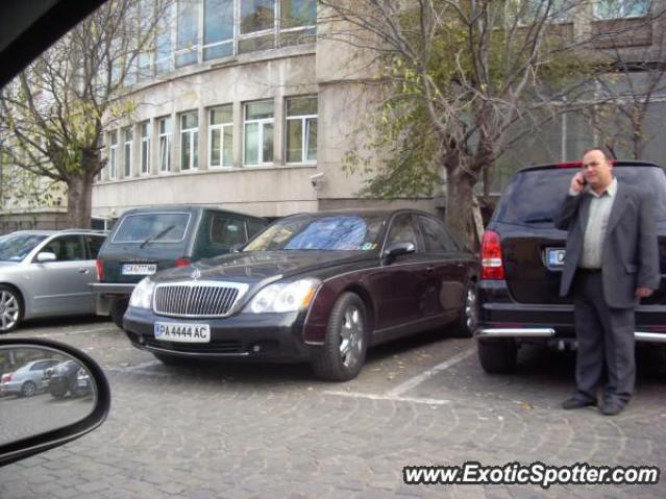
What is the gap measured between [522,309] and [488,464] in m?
1.71

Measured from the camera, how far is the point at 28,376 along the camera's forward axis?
2.24 metres

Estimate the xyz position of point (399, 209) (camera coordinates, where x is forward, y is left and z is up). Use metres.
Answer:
(7.54, -0.75, 0.44)

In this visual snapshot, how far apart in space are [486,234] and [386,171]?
8.97m

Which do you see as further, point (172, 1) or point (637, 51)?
point (172, 1)

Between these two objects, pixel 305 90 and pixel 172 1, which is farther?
pixel 305 90

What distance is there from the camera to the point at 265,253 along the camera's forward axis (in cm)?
682

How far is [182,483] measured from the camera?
3.65 meters

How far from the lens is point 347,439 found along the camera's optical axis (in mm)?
4379

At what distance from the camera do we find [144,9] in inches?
618

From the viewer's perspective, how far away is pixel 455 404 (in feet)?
17.1

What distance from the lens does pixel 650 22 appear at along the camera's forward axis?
10.6 meters

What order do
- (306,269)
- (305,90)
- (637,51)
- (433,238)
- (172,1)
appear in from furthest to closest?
(305,90)
(172,1)
(637,51)
(433,238)
(306,269)

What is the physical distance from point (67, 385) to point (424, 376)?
428cm

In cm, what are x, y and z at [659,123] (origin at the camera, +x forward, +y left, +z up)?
(1478, -714, 276)

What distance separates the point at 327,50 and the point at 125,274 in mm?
11945

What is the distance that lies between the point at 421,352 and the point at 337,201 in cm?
1180

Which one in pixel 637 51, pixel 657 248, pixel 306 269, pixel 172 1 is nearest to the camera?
pixel 657 248

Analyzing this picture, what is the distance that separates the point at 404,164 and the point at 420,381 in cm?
729

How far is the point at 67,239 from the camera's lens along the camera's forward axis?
33.9ft

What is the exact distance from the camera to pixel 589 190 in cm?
494

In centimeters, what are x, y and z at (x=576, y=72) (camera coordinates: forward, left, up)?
(1209, -437, 317)

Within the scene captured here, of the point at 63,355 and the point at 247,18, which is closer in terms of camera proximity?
the point at 63,355
